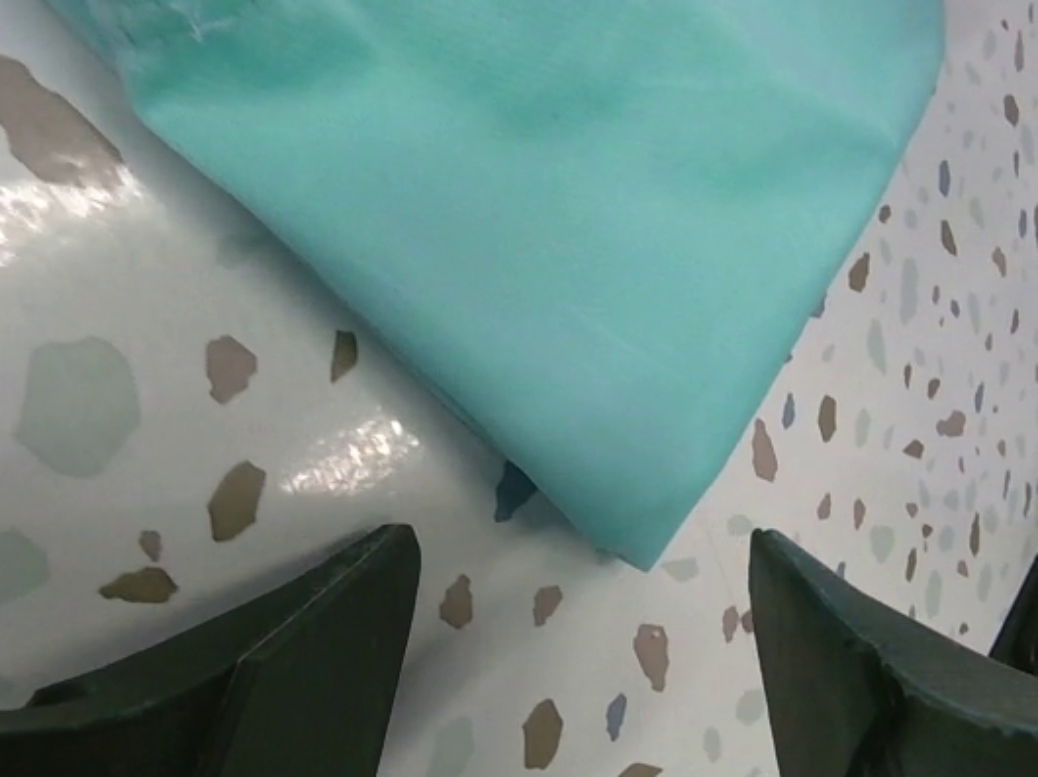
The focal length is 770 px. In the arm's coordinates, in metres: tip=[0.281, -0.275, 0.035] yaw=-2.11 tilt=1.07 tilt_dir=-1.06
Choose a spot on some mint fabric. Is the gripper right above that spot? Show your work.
Mint fabric: pixel (586, 169)
Spot straight below the gripper: (499, 531)
Error right in the image ≈ 0.003 m
Error up in the image ≈ 0.075 m
Image right, in the arm's axes = (cos(yaw), sin(yaw)) = (cos(-2.11), sin(-2.11)) = (-0.513, -0.858)
Image up, in the arm's axes = (-sin(yaw), cos(yaw)) = (0.858, -0.513)
Move = error right × image right + error up × image up = 0.003 × (-0.513, -0.858) + 0.075 × (0.858, -0.513) = (0.063, -0.041) m
Goal = tip + move = (0.281, -0.275) + (0.063, -0.041) = (0.344, -0.316) m
Length of the move = √(0.063² + (-0.041)²) = 0.075 m
Lined up (within 0.02 m)? 0.075 ≥ 0.02, so no
